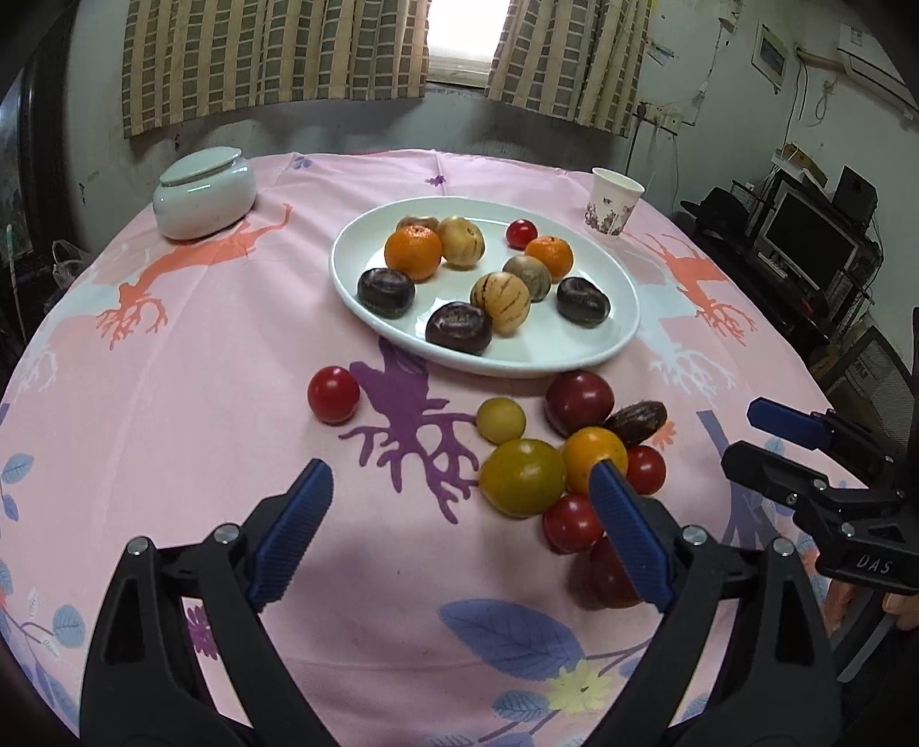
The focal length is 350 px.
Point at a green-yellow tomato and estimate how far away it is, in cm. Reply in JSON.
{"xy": [523, 476], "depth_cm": 15.1}
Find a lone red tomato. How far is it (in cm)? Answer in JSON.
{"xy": [334, 394], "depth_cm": 17.5}
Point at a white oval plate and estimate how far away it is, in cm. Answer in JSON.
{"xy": [552, 338], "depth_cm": 25.5}
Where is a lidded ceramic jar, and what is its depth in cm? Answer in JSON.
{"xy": [203, 191], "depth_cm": 27.0}
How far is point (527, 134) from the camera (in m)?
0.91
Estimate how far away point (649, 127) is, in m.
0.90
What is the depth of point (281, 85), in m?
0.57
